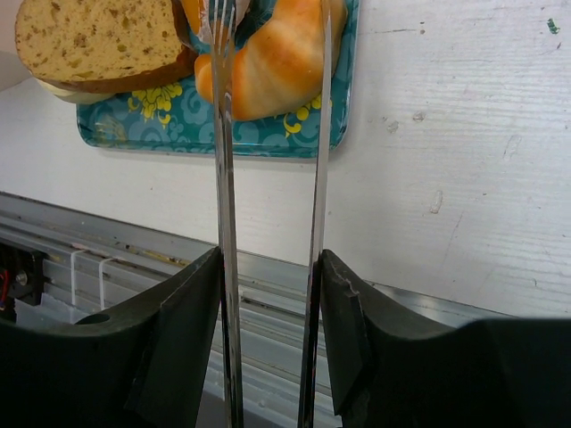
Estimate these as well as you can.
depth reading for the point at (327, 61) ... 20.2 centimetres.
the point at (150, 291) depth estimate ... 9.7 centimetres.
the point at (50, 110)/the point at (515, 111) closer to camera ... The point at (515, 111).
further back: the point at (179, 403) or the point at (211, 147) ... The point at (211, 147).
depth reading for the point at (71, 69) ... 24.2 centimetres.
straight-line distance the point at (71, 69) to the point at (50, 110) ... 16.8 centimetres.
